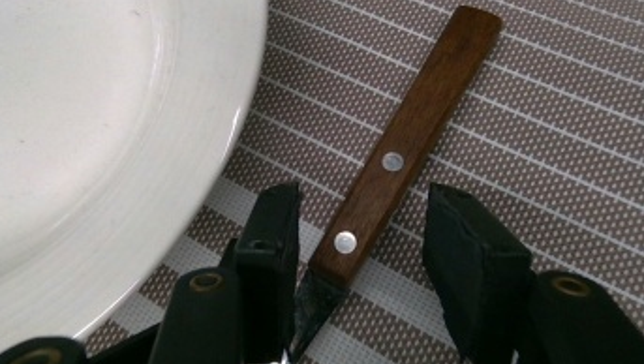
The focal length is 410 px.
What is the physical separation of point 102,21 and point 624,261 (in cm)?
19.1

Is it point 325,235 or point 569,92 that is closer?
point 325,235

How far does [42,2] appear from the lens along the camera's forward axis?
0.159 meters

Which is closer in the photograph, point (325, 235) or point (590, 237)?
point (325, 235)

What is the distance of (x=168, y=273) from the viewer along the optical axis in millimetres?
130

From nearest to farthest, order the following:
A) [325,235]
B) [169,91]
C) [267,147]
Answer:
1. [325,235]
2. [169,91]
3. [267,147]

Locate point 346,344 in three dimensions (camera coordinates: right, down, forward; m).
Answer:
(0.007, 0.047, 0.117)

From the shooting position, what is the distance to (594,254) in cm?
11.6

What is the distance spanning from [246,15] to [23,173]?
96 millimetres

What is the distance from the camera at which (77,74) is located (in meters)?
0.147

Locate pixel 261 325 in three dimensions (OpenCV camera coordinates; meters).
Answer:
(-0.010, 0.025, 0.070)

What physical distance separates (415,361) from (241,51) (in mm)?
98

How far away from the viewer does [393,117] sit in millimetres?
124

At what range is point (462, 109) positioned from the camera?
0.133 m

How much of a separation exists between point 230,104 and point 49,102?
0.279ft

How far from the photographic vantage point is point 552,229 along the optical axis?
0.392ft

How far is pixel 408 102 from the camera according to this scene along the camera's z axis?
125 mm

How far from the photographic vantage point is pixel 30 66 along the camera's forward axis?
5.95 inches

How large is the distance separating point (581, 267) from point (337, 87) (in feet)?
0.305

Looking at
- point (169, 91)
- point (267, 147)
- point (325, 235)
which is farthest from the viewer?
point (267, 147)

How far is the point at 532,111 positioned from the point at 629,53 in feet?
0.127

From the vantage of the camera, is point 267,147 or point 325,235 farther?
point 267,147

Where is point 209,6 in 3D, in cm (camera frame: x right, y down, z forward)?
(-3.3, -5.1, 11.9)
